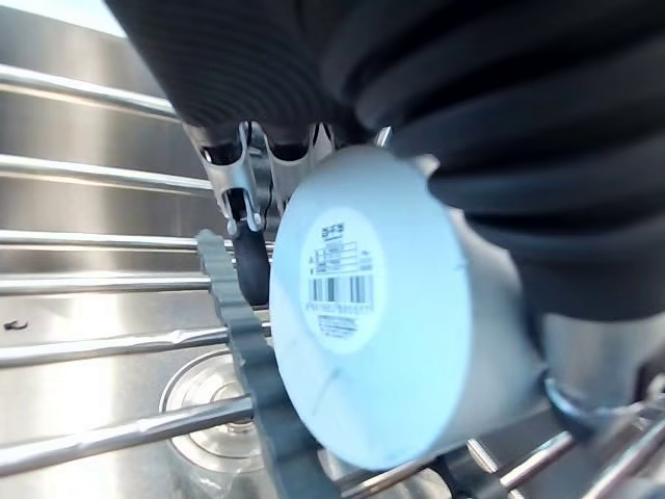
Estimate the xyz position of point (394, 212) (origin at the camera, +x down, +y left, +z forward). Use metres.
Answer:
(-0.010, -0.011, 0.065)

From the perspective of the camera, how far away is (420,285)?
0.209 feet

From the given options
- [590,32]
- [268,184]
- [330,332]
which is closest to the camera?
[590,32]

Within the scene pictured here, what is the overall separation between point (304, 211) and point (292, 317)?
3.2cm

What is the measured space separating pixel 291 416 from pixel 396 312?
57 millimetres

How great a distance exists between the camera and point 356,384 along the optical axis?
3.03 inches

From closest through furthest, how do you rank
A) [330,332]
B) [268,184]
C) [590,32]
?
[590,32] < [330,332] < [268,184]

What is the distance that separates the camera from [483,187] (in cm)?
5.1

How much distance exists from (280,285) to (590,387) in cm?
7.8

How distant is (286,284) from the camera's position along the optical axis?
9.4 centimetres

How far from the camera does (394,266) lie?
0.221ft

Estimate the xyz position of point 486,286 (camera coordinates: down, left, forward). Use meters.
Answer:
(0.005, -0.027, 0.059)

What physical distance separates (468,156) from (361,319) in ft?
0.139

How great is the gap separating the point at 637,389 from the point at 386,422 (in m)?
0.050

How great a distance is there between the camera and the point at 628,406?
6.2cm

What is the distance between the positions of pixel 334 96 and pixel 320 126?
2.35 inches

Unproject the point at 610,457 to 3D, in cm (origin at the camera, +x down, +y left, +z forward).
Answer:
(6.1, -8.2, 9.6)

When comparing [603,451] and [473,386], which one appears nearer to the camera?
[473,386]

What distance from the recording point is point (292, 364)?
93mm

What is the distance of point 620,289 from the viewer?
51 mm

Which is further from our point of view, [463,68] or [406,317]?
[406,317]

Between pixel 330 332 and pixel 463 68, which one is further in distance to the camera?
pixel 330 332

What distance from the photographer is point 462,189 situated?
0.053 metres
